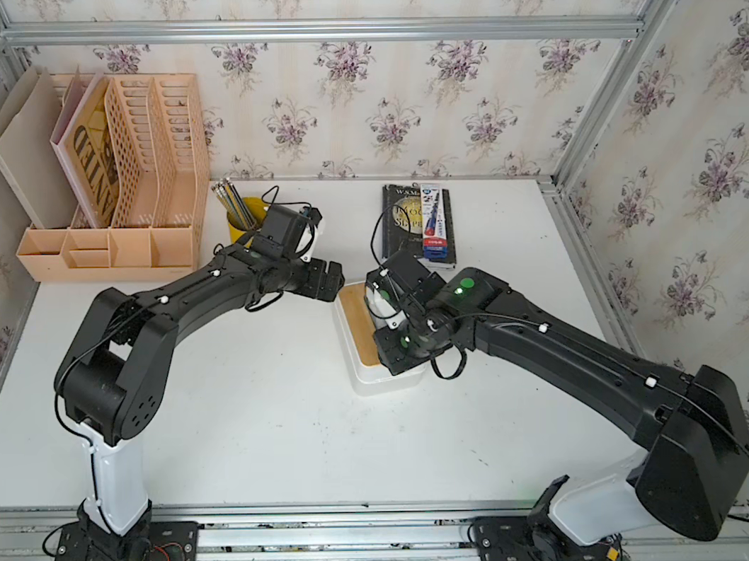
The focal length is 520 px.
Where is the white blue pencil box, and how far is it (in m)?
(434, 202), 1.144 m
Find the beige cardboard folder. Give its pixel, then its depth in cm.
(19, 136), 87.3 cm
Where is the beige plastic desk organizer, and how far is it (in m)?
(138, 143), 1.170 m
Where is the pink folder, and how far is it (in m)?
(80, 88), 1.037 m
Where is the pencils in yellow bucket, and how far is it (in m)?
(231, 201), 0.988 m
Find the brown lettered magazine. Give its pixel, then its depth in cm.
(89, 135), 95.4 cm
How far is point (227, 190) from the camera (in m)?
0.97
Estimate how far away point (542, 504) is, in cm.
66.4
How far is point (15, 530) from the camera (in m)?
0.77
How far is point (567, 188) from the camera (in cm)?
126.5
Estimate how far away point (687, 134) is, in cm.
90.3
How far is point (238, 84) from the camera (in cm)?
108.8
